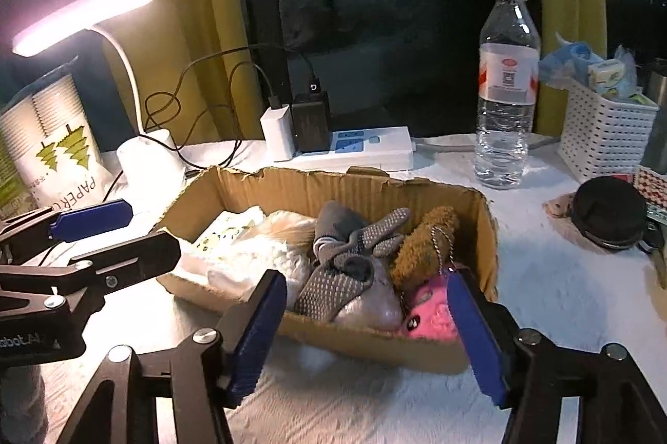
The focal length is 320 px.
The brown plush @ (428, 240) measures thirty-one millimetres across.
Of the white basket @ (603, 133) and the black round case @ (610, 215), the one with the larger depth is the white basket.
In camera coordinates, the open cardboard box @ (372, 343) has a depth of one hundred fifty-six millimetres.
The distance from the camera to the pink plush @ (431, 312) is one hundred eighty-one millimetres.
